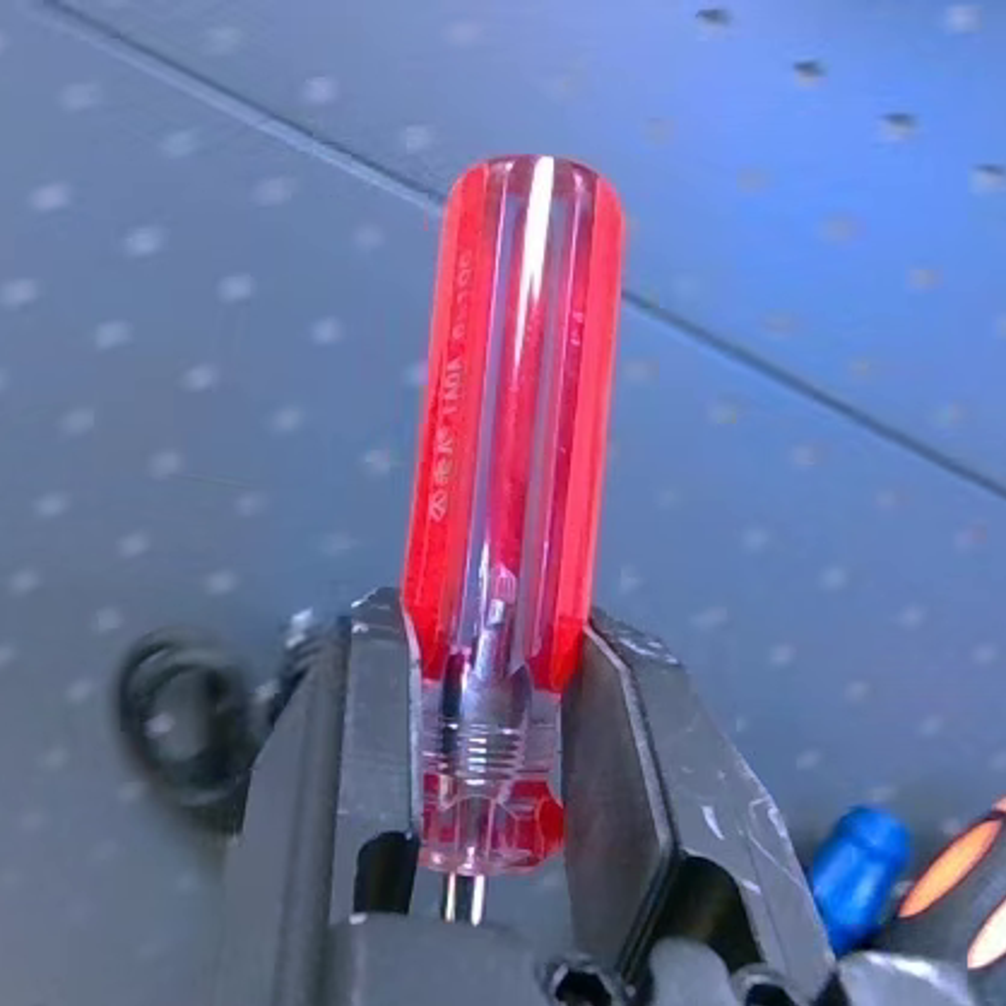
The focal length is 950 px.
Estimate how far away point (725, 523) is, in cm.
24.6
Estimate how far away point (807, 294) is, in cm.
22.7
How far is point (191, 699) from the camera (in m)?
0.234
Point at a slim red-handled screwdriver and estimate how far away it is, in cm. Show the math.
Position in the image: (513, 432)
Endpoints: (467, 876), (542, 158)
Span in pixels = √((542 - 467)² + (876 - 158)²) = 722 px
Physical span ≈ 9.1 cm
Depth = focal length × physical span / span in pixels = 950 × 9.1 / 722 = 12.0 cm
